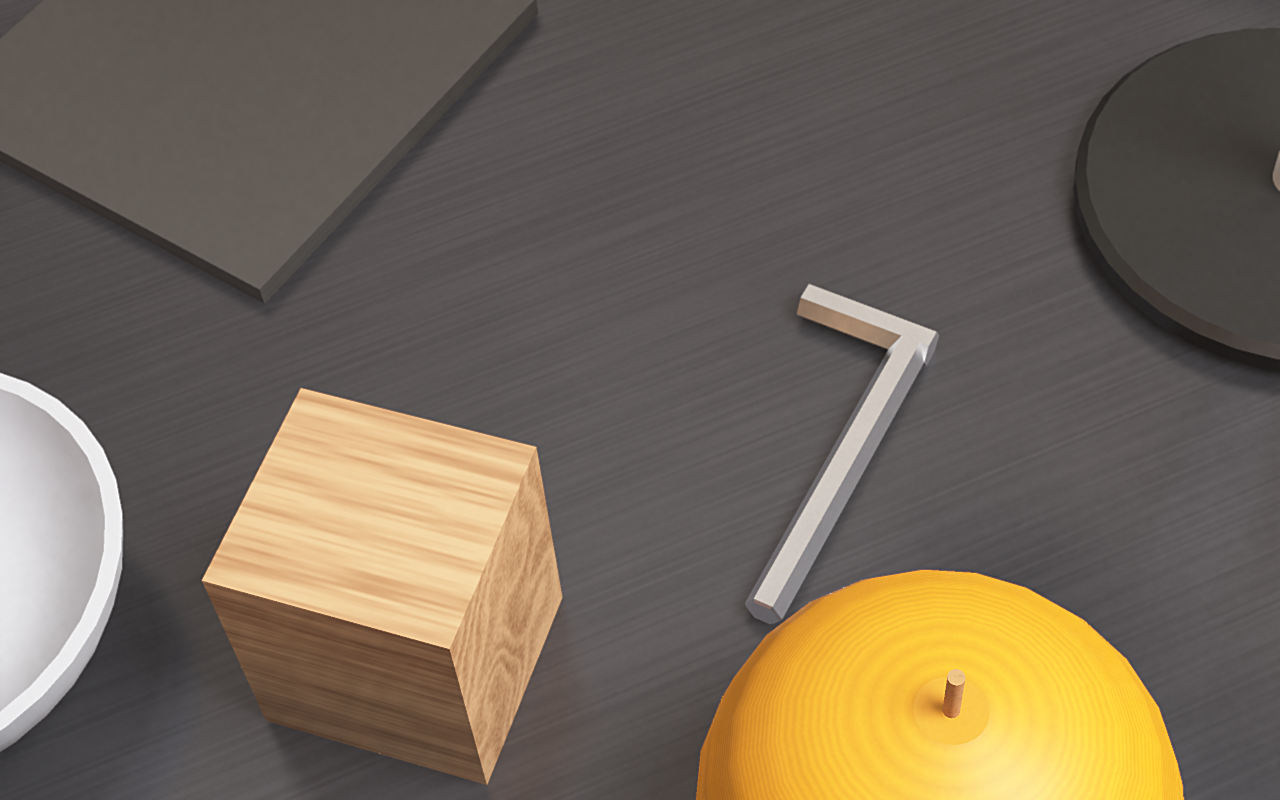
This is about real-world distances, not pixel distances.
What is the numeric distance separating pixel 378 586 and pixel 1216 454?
16.8cm

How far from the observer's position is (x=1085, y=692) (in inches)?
11.76

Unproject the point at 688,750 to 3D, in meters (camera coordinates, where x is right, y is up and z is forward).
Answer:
(0.009, -0.063, 0.367)

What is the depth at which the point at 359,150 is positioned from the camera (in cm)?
44.8

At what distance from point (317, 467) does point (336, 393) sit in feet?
0.240

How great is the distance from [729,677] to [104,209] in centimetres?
17.5

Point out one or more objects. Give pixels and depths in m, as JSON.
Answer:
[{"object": "block", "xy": [390, 583], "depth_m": 0.331}]

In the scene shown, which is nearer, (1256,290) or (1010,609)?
(1010,609)

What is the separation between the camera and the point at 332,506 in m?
0.340

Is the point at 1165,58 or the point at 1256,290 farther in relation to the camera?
the point at 1165,58

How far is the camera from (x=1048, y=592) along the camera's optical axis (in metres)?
0.382

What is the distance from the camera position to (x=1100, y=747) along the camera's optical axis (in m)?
0.294

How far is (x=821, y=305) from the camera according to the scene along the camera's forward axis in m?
0.415

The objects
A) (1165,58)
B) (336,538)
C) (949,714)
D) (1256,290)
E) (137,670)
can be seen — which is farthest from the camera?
(1165,58)

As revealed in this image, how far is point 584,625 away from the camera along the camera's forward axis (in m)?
0.383

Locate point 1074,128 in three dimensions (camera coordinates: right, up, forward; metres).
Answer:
(0.094, 0.059, 0.447)

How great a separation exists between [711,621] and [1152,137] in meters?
0.145

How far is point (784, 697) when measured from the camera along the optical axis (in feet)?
0.994
